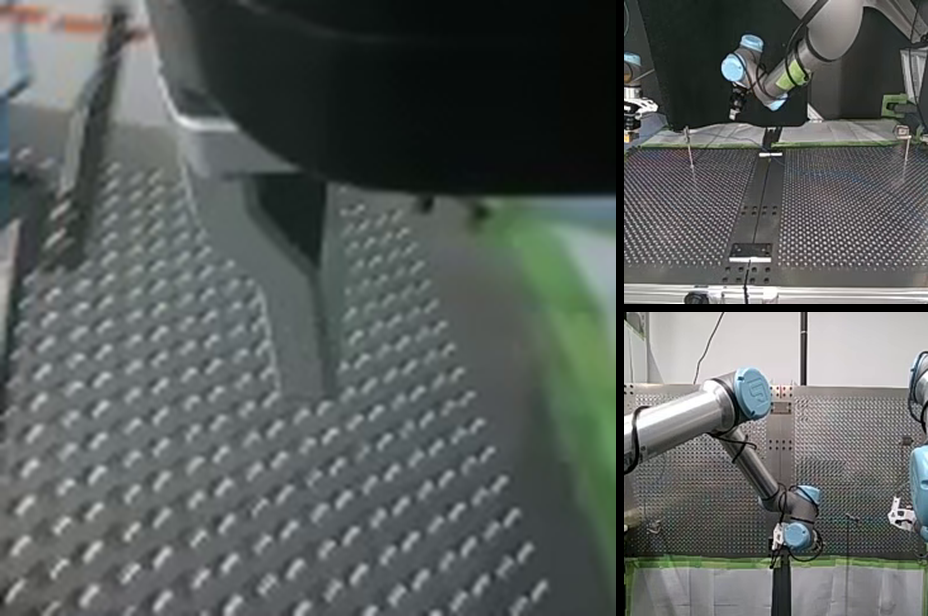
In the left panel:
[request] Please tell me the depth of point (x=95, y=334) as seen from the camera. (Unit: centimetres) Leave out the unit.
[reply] 54.1
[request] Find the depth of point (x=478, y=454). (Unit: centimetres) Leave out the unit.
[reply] 52.1
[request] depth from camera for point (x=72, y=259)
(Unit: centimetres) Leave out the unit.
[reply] 34.2
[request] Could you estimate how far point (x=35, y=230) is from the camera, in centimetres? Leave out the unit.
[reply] 33.8
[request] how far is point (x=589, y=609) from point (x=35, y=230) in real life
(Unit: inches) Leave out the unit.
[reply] 8.6
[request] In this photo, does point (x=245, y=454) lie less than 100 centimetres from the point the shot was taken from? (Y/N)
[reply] Y
